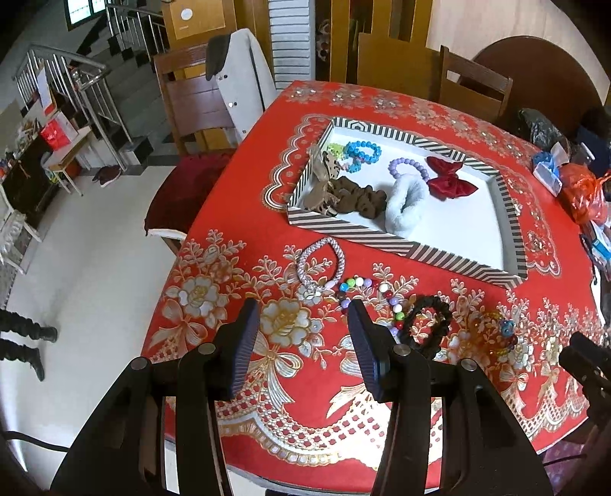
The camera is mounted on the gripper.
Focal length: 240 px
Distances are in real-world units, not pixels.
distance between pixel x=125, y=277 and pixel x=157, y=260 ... 247 millimeters
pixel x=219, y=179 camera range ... 341 millimeters
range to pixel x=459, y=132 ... 430 millimeters
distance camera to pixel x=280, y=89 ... 1003 millimeters
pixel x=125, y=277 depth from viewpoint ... 1067 millimeters
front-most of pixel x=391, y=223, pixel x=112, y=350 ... pixel x=391, y=223
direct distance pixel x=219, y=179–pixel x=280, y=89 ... 973 millimeters
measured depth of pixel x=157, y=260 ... 1118 millimeters
